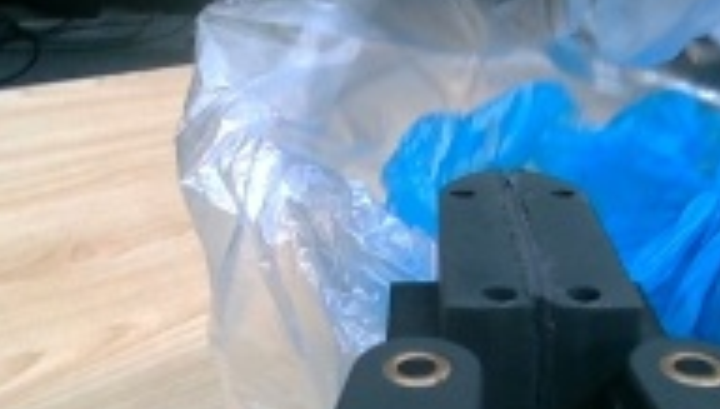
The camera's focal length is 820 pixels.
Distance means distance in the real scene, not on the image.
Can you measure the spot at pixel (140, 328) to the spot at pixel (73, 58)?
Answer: 179.3cm.
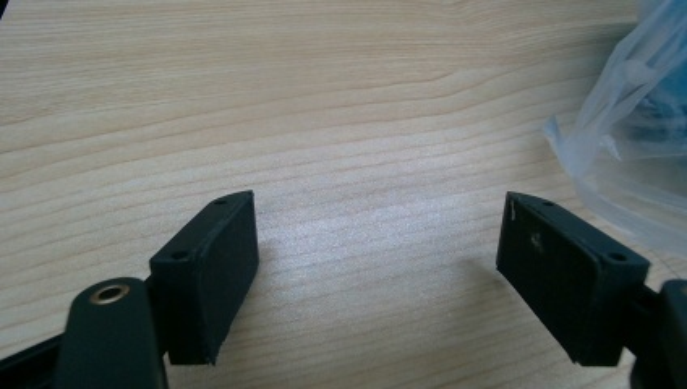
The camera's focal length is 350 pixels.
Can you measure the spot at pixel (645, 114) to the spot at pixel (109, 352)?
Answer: 18.2cm.
